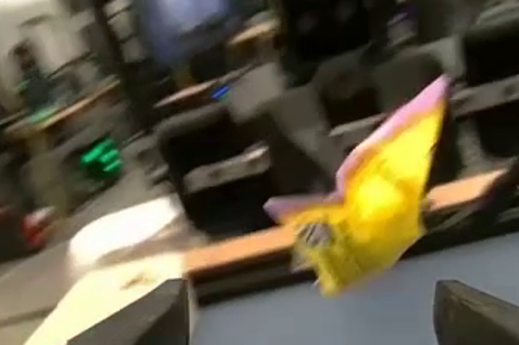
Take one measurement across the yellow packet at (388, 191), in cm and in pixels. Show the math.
True size ≈ 3.5 cm
Opposite edges: (358, 148), (420, 235)
Apparent size = √((420 − 358)² + (235 − 148)²) = 107 px
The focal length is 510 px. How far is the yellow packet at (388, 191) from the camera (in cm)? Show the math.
Depth = focal length × true size / apparent size = 510 × 3.5 / 107 = 16.7 cm
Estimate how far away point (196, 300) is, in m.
0.636
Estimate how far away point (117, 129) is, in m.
4.721
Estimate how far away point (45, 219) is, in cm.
407.5
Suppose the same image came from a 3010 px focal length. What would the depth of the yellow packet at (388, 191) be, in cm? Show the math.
Depth = focal length × true size / apparent size = 3010 × 3.5 / 107 = 98.5 cm
